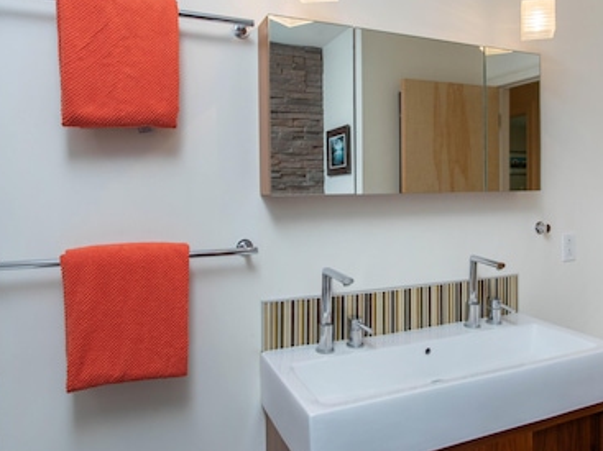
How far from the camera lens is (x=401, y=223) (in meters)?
1.67

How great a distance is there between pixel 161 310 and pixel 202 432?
420 mm

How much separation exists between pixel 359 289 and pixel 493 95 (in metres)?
0.85

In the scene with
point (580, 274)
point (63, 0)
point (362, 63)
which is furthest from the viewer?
point (580, 274)

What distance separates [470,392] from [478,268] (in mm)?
685

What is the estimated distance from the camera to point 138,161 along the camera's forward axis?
143 cm

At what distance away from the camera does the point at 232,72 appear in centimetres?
148

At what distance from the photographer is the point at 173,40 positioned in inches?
52.2

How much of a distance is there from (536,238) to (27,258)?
5.53 feet

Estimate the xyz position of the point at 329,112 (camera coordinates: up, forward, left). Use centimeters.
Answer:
(35, 150, -9)

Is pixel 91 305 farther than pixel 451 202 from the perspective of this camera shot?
No

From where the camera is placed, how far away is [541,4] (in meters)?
1.58

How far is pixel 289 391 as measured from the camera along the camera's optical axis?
124 centimetres

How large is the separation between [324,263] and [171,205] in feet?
1.59

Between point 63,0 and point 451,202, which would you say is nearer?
point 63,0

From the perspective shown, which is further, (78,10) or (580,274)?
(580,274)

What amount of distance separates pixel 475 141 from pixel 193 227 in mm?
988

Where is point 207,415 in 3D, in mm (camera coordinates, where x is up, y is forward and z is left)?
(-541, 1513, 253)

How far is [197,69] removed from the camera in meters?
1.45

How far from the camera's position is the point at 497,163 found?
1698mm

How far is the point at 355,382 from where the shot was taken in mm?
1492

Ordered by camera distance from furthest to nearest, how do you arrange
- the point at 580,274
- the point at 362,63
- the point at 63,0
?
1. the point at 580,274
2. the point at 362,63
3. the point at 63,0

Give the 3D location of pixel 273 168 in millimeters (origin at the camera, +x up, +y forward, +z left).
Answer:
(168, 1446, 72)
